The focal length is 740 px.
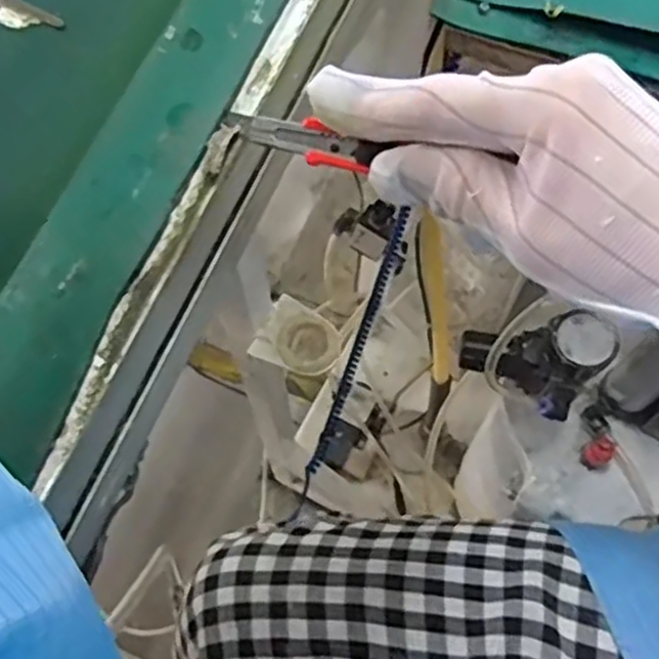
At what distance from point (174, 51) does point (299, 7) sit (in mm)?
54

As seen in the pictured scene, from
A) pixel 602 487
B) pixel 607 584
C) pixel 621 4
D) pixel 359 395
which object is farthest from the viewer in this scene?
pixel 359 395

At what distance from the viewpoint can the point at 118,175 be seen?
0.894 ft

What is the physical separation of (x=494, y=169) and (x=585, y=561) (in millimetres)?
264

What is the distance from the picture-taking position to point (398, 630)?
0.39 m

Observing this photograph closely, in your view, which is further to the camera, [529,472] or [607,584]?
[529,472]

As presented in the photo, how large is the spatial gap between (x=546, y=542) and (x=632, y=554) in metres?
0.05

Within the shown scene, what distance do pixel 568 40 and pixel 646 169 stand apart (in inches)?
6.72

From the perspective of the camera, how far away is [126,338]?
0.826ft

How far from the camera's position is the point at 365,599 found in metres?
0.40

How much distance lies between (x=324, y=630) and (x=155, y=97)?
0.28m

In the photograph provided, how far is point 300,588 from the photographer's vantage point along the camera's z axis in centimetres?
40.9

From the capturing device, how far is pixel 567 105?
21.2 cm

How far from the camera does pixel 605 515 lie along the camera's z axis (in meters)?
0.55

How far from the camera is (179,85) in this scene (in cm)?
28.7

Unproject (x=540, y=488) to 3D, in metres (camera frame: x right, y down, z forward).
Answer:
(0.155, 0.117, 0.552)

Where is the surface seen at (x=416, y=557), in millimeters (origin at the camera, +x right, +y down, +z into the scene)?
(49, 127, 418)

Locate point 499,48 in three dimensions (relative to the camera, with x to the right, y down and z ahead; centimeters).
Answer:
(8.3, -13.7, 36.1)

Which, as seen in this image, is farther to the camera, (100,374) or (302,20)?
(302,20)

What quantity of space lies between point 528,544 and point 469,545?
0.03m

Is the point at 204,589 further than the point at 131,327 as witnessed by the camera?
Yes

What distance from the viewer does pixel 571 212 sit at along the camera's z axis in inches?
8.52

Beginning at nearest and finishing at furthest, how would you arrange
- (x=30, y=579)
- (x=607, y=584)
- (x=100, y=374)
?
(x=30, y=579), (x=100, y=374), (x=607, y=584)
